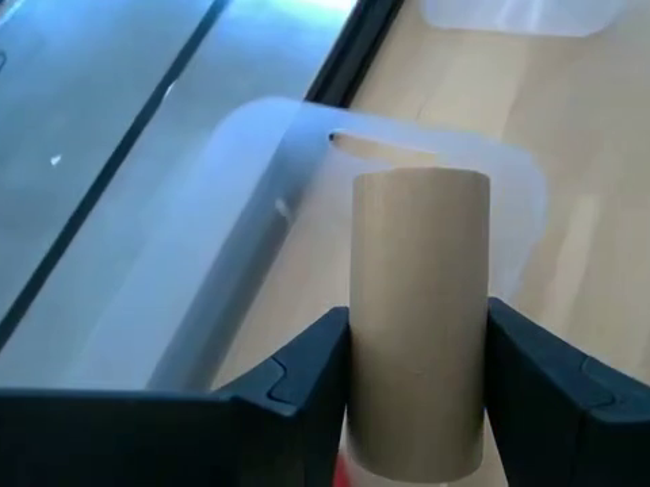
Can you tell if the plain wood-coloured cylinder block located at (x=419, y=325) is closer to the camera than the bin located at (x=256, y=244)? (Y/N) Y.
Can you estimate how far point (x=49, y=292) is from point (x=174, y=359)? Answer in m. 1.494 m.
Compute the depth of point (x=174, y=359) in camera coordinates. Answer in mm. 222 mm.
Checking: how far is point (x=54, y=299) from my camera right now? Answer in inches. 57.1 in.
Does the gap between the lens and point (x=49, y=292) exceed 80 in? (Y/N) N.
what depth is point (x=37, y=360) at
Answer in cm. 137.7 cm.
